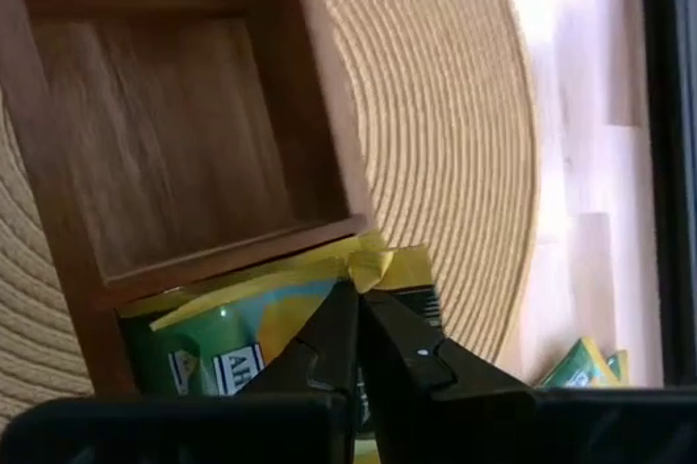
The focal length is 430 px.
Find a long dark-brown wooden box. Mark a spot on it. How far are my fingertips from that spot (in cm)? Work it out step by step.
Where the fingertips would meet: at (366, 309), depth ≈ 10.9 cm
Long dark-brown wooden box: at (178, 100), depth ≈ 14.5 cm
Forward = object depth − fingertip depth = 14.5 − 10.9 = 3.6 cm
Right of the fingertips ≈ -6.1 cm
Down from the fingertips ≈ -6.5 cm
Straight-line distance = √(forward² + right² + down²) = √(3.6² + (-6.1)² + (-6.5)²) = 9.6 cm
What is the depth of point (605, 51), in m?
0.268
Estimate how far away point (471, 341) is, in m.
0.208
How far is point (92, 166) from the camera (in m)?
0.133
